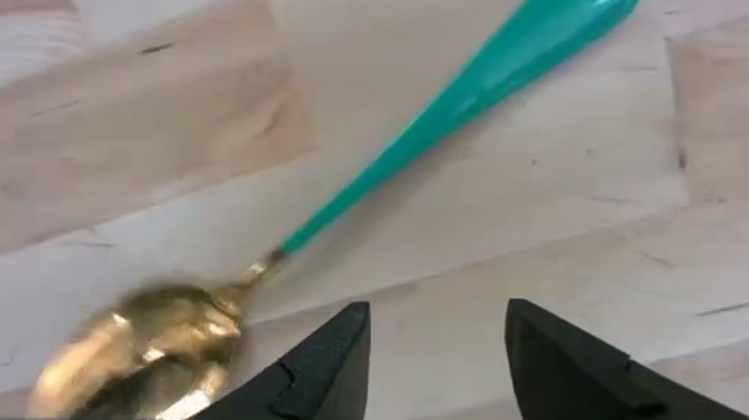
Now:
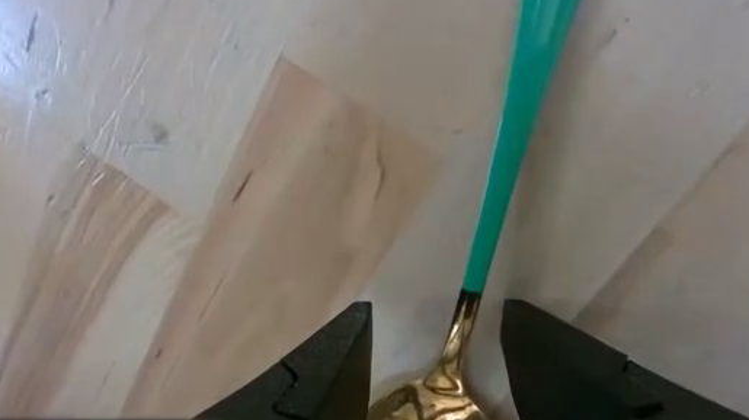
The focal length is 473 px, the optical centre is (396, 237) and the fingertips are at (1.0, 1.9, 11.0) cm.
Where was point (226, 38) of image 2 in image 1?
out of view
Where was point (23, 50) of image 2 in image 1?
out of view
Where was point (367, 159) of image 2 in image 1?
[267, 107]
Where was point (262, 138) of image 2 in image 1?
[199, 29]
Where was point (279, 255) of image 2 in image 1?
[147, 120]
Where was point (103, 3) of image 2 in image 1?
out of view
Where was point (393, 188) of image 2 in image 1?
[271, 140]
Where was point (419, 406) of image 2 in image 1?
[196, 305]
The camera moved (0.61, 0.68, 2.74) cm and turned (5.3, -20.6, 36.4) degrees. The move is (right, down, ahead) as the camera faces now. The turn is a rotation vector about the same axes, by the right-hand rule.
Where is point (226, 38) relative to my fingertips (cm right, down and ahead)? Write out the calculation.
In image 1: out of view, so can't triangulate
Depth by eye ≈ 10.1 cm
Right of the camera = (x - centre x) · depth / focal length = (226 - 396) · 10.1 / 473 = -3.6 cm
Down from the camera = (y - centre y) · depth / focal length = (38 - 237) · 10.1 / 473 = -4.2 cm
From the fingertips = (right, down, depth) - fingertips = (-3.6, -4.2, 10.1) - (1.0, 1.9, 11.0) = (-4.6, -6.1, -0.9) cm
Between the fingers? no
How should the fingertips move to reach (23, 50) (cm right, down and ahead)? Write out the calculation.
In image 1: out of view, so can't triangulate
Depth by eye ≈ 11.2 cm
Right of the camera ≈ -9.0 cm
Down from the camera ≈ -4.5 cm
From the fingertips = (right, down, depth) - fingertips = (-9.0, -4.5, 11.2) - (1.0, 1.9, 11.0) = (-10.0, -6.4, 0.2) cm
Between the fingers? no
